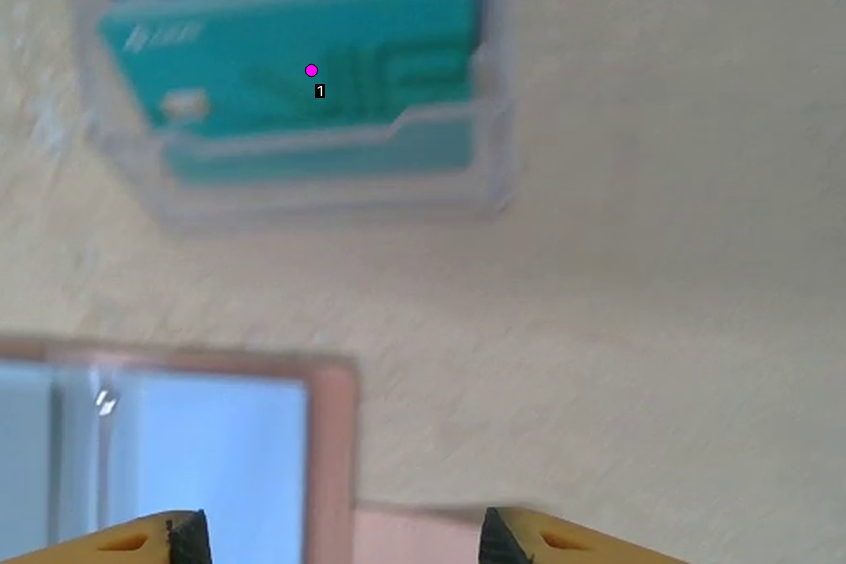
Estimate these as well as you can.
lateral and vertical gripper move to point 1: Left by 0.9 centimetres and up by 5.0 centimetres.
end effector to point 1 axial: 10.5 centimetres.
